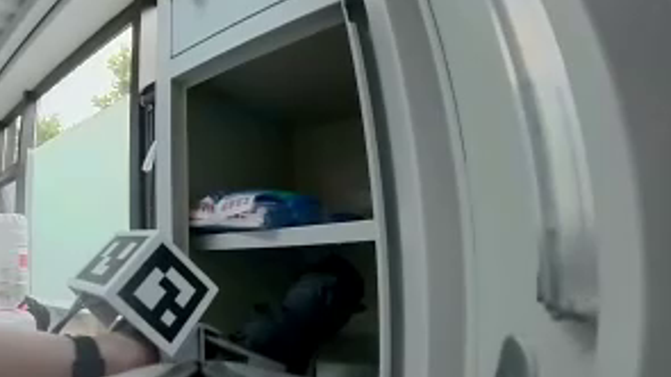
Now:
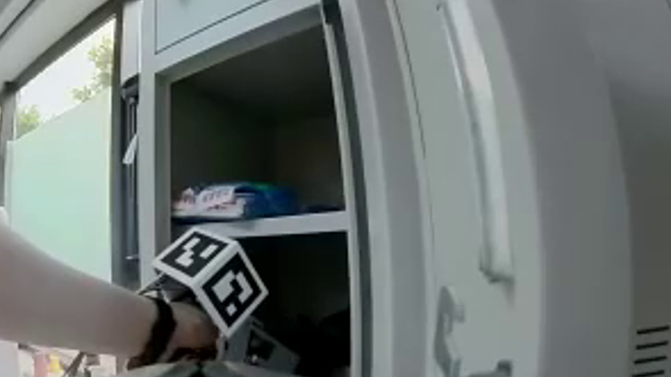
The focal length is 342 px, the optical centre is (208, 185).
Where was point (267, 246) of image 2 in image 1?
[289, 257]
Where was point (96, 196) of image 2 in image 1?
[116, 203]
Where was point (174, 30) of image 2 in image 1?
[189, 34]
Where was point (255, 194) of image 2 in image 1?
[277, 202]
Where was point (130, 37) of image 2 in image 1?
[148, 44]
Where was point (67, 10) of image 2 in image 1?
[84, 18]
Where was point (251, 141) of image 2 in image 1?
[271, 147]
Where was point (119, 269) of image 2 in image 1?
hidden
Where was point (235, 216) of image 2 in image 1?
[255, 226]
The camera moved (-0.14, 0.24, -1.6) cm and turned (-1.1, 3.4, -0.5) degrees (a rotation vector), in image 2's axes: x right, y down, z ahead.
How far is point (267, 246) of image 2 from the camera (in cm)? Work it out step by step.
Same point in image 1: (289, 257)
Lens distortion: small
Without the rotation = (289, 257) rotated by (1.1, -3.4, 0.5) degrees = (267, 250)
Disparity in y = 250 − 246 = 4 px, too small to triangulate
Depth ≈ 70.2 cm
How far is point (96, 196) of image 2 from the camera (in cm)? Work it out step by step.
Same point in image 1: (116, 203)
Lens distortion: small
Without the rotation = (116, 203) rotated by (1.1, -3.4, 0.5) degrees = (94, 196)
Disparity in x = 94 − 96 = -2 px, too small to triangulate
Depth ≈ 174.7 cm
